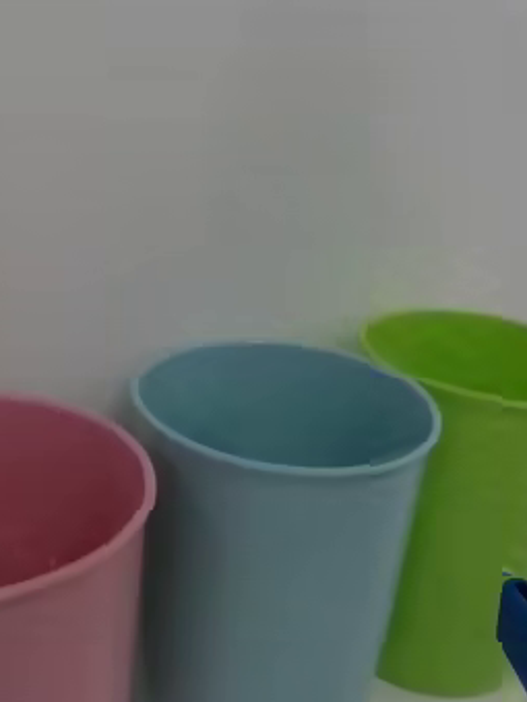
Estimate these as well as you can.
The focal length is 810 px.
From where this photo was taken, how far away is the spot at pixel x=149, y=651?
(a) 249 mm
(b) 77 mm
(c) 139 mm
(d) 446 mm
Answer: (d)
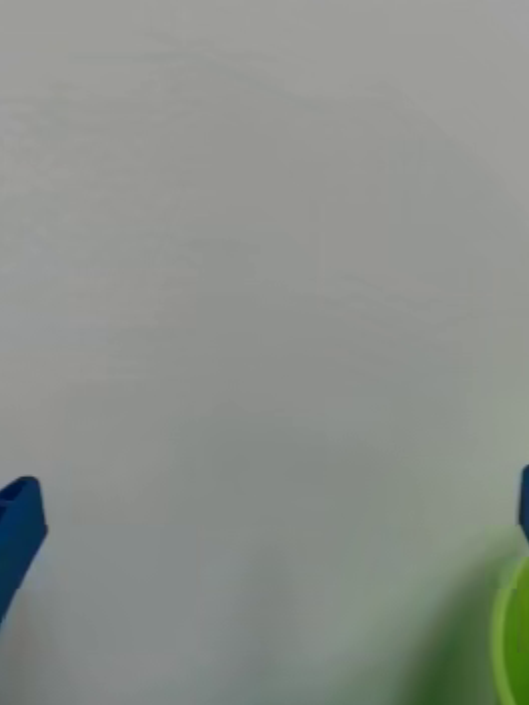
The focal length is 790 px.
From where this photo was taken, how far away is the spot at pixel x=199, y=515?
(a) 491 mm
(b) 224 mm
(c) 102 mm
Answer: (b)
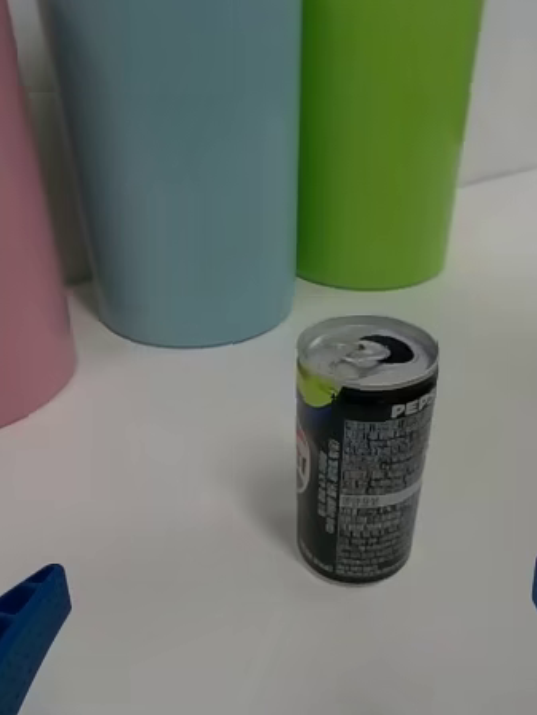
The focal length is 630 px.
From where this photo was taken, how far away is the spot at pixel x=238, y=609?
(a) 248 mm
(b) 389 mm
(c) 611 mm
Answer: (a)
